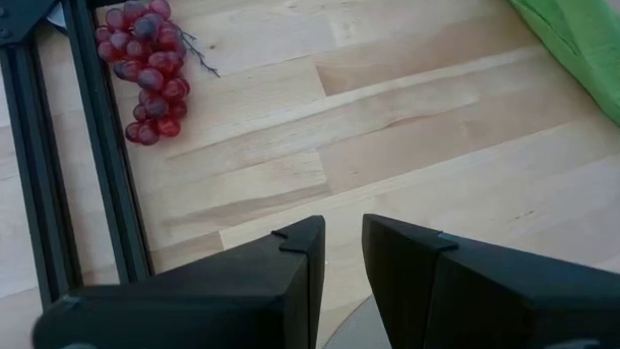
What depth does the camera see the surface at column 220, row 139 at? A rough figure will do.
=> The surface at column 220, row 139 sits about 30 centimetres away.
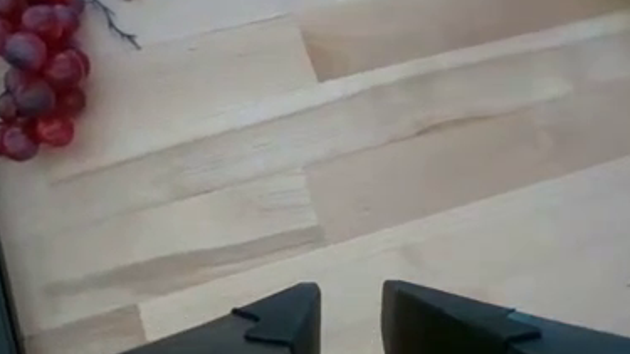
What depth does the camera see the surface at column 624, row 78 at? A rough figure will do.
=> The surface at column 624, row 78 sits about 36 centimetres away.
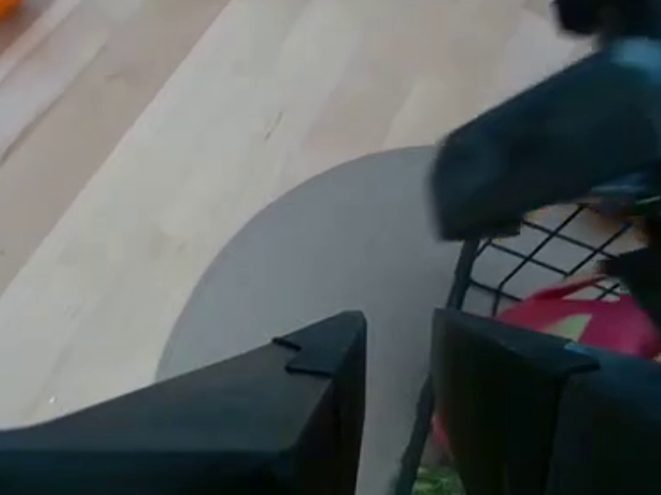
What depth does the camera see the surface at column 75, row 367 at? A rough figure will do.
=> The surface at column 75, row 367 sits about 30 centimetres away.
